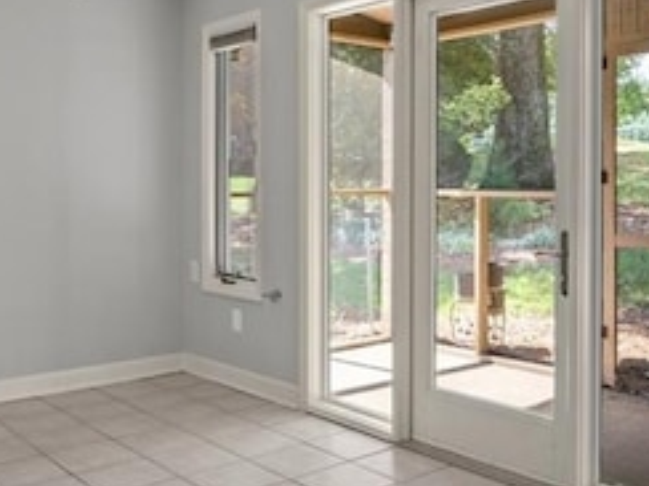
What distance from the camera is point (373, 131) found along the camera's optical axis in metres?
4.69

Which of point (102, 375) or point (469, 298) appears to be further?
point (102, 375)

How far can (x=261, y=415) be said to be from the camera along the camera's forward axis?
4503mm

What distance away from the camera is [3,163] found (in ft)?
15.8

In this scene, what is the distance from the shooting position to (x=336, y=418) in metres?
4.37

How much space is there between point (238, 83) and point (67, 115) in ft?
3.50

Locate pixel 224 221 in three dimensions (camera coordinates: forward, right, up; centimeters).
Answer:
(529, -64, 15)

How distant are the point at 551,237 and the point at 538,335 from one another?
450 mm

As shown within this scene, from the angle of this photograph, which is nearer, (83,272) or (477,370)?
(477,370)

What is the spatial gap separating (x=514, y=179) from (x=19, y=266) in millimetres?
3008

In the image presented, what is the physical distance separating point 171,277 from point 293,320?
127 centimetres

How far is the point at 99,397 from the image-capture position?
4927 millimetres

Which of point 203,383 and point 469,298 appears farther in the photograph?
point 203,383

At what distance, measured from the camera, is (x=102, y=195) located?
17.1 ft

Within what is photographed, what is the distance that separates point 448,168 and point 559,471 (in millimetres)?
1390

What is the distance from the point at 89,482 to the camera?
354 centimetres

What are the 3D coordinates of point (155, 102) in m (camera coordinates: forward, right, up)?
(5.41, -1.12, 0.95)

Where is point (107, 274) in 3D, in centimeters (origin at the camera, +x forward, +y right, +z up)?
(526, -138, -19)

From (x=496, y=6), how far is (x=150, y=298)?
10.0ft

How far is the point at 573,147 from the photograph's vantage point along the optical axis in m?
3.15

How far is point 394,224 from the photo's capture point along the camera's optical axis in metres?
3.94
